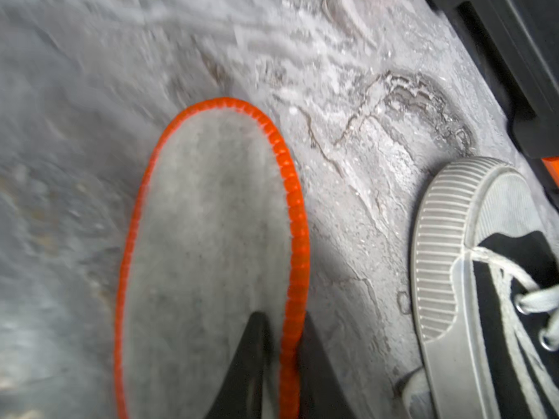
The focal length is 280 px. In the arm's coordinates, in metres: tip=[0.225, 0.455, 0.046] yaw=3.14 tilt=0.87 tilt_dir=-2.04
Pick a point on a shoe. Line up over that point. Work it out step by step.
Shoe: at (536, 348)
Going straight down, the gripper lands at: (250, 312)
Gap right in the picture ≈ 0.134 m
Gap up in the picture ≈ -0.018 m
Picture right, in the arm's axes = (cos(yaw), sin(yaw)) = (cos(3.14), sin(3.14)) = (-1.000, 0.002)
Picture up, in the arm's axes = (-sin(yaw), cos(yaw)) = (-0.002, -1.000)
Move = gap right * picture right + gap up * picture up = 0.134 * (-1.000, 0.002) + (-0.018) * (-0.002, -1.000) = (-0.134, 0.018) m
Goal = tip + move = (0.225, 0.455) + (-0.134, 0.018) = (0.091, 0.473) m
Distance to move = sqrt((-0.134)^2 + 0.018^2) = 0.135 m
Lined up before the move (within 0.02 m)? 0.135 >= 0.02, so no
